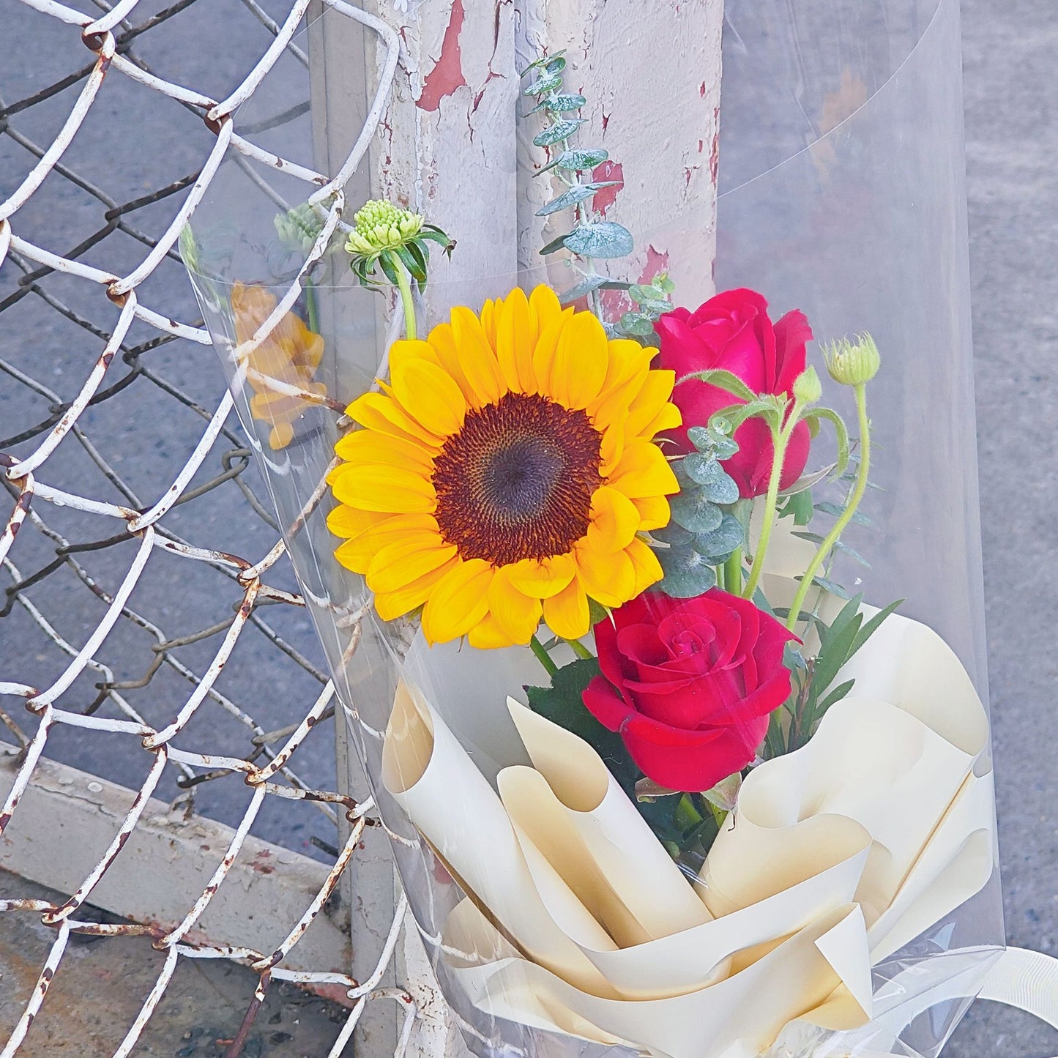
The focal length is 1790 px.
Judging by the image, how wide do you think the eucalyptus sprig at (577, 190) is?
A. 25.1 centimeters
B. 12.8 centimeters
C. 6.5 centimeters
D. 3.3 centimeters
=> D
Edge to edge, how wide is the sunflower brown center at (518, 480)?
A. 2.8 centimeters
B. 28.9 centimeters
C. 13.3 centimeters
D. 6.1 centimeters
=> D
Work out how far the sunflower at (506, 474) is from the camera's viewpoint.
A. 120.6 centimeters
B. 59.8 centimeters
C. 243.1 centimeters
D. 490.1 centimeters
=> B
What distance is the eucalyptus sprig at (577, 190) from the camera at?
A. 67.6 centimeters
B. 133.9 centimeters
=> A
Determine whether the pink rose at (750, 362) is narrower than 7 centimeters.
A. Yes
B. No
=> A
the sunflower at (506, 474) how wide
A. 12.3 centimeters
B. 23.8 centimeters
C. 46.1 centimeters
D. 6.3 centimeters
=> A
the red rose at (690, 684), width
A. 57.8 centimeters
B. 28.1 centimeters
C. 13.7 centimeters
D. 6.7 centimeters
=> D
